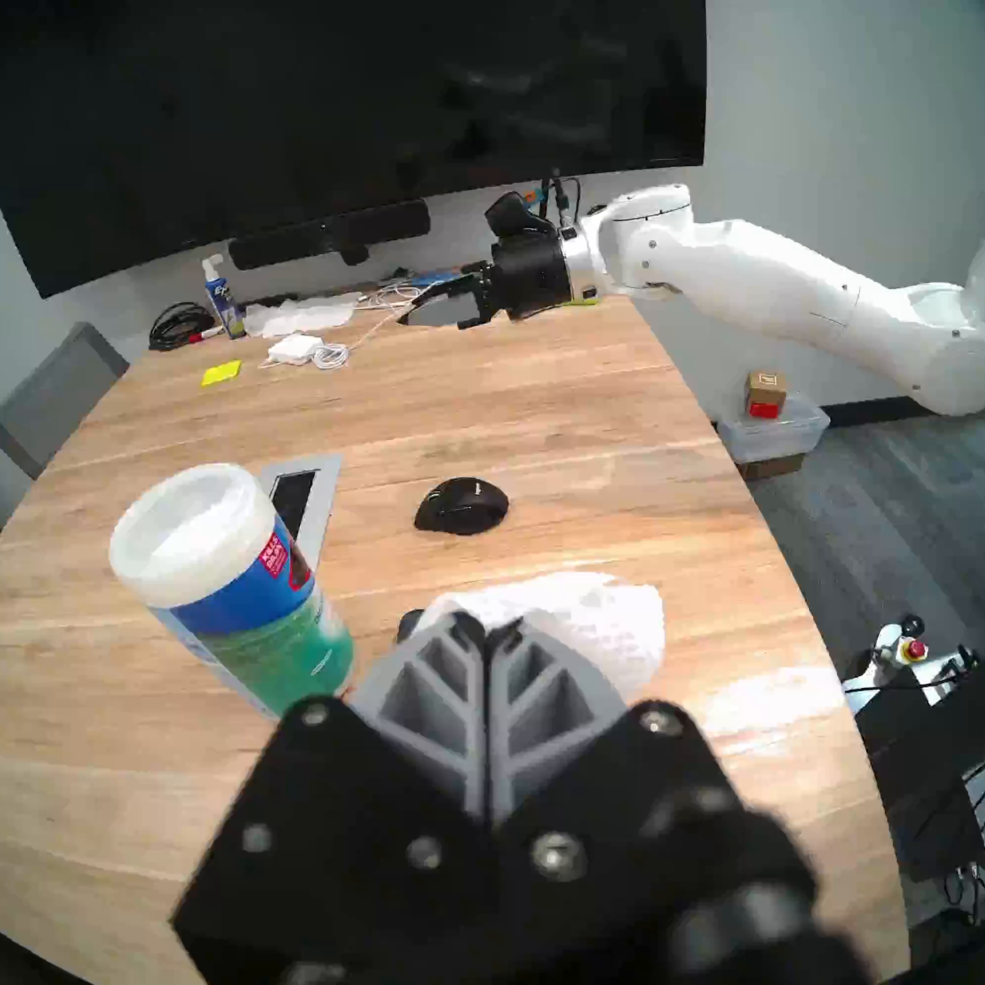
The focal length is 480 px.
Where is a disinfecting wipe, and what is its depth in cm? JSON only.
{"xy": [202, 548], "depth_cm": 27.1}
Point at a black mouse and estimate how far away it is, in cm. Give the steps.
Location: (467, 504)
Edge pixels: (423, 500), (506, 511)
Apparent size = √((506 − 423)² + (511 − 500)²) = 84 px
True size ≈ 9.6 cm
Depth = focal length × true size ÷ apparent size = 480 × 9.6 ÷ 84 = 54.9 cm
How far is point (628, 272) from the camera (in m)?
0.454
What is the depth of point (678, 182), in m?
1.101
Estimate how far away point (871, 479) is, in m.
1.523
